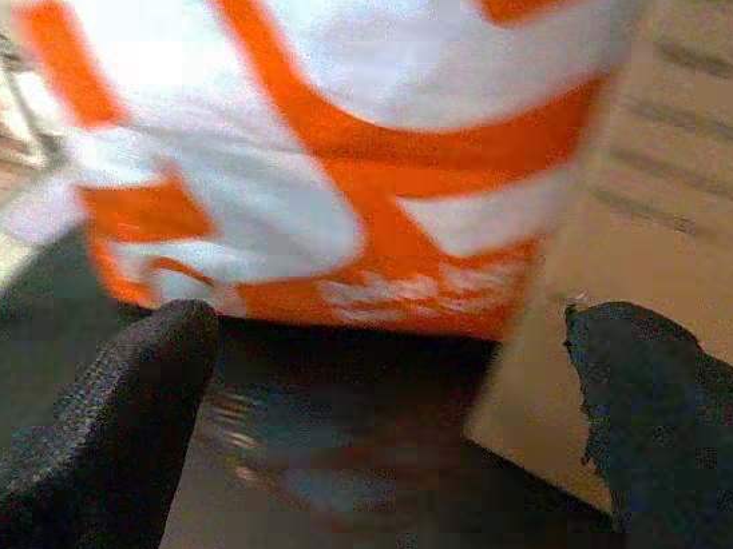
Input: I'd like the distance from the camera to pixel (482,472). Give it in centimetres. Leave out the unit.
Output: 27.4
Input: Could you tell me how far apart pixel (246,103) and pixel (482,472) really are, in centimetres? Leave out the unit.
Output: 20.8
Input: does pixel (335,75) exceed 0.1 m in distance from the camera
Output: Yes
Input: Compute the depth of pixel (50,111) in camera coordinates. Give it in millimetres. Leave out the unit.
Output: 256
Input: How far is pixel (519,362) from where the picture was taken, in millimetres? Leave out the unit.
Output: 236
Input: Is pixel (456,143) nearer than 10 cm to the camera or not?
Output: No
